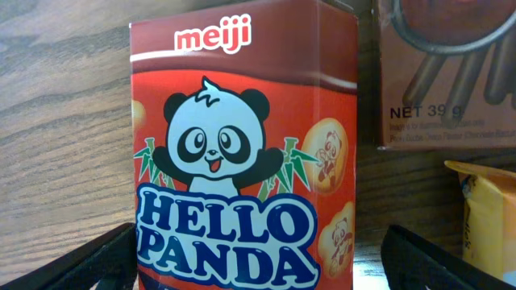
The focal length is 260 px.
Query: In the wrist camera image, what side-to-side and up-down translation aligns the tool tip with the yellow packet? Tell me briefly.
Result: 6.9 cm right and 2.8 cm up in the tool frame.
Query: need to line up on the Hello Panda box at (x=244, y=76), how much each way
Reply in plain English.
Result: 0.3 cm left and 5.7 cm up to line up with the Hello Panda box.
